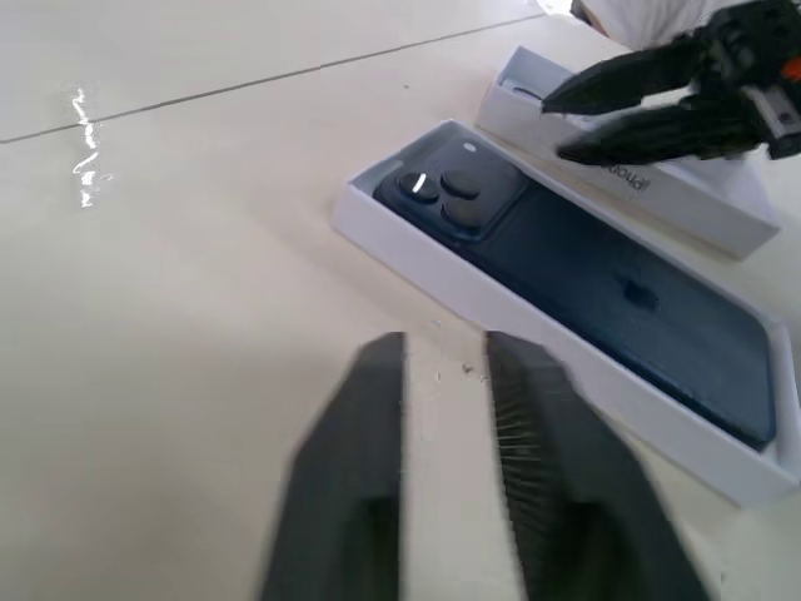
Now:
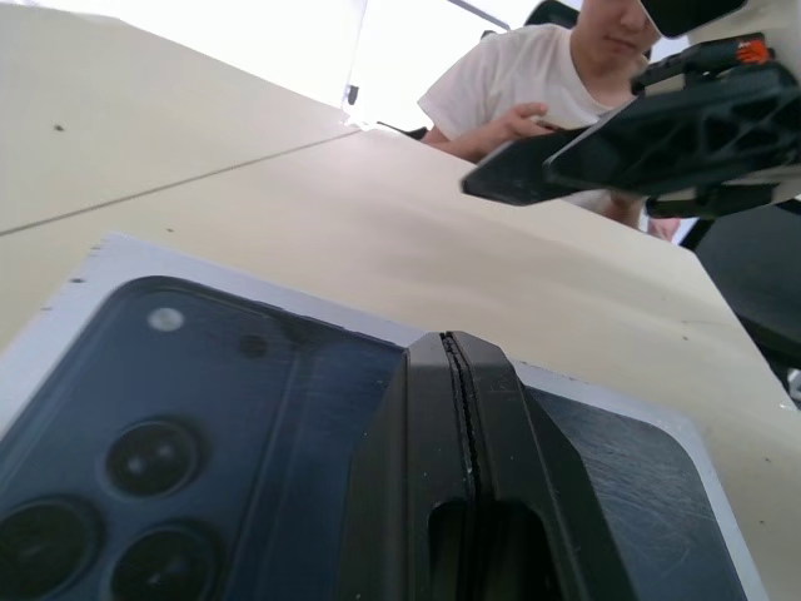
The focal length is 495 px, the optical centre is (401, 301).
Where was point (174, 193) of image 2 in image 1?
[386, 59]
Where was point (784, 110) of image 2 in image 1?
out of view
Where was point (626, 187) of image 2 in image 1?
moved
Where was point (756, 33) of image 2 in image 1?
out of view
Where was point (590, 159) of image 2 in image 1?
moved
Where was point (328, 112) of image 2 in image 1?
out of view
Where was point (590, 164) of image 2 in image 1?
moved
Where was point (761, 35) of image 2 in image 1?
out of view
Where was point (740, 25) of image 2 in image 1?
out of view
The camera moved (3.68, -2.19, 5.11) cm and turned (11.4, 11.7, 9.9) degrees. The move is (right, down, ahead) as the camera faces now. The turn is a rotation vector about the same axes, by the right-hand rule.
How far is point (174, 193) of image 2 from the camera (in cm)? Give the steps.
Match in image 1: (386, 59)
Lens distortion: small
Without the rotation = (386, 59) rotated by (-11.4, -11.7, -9.9) degrees = (256, 180)
Shift in x = 256 - 174 = 82 px
Pixels from centre = 256 - 401 = -145 px
Depth = (focal length × move right - pixels from centre × move ahead) / shift = (495 × 3.68 - (-145) × 5.11) / 82 = (1821.6 - (-740.95)) / 82 = 2562.55 / 82 = 31.3 cm
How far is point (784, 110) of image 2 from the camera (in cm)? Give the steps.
Match in image 1: out of view, so can't triangulate
Estimated depth ≈ 14.1 cm
